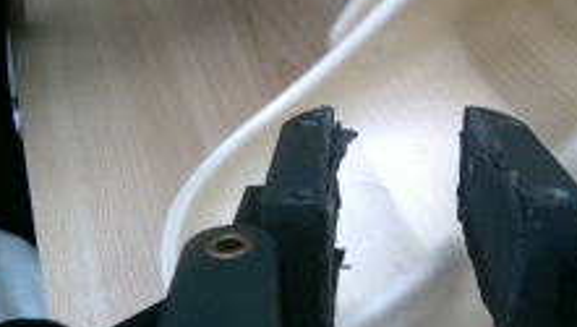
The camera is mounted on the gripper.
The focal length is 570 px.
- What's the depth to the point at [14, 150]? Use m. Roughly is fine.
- 0.32 m
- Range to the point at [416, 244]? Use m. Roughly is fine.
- 0.19 m
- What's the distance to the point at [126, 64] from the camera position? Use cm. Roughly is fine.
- 29 cm
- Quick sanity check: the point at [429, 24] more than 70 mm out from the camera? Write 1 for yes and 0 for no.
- 1
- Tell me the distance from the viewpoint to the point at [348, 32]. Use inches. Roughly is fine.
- 7 in
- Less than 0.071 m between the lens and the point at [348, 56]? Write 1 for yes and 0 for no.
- 0
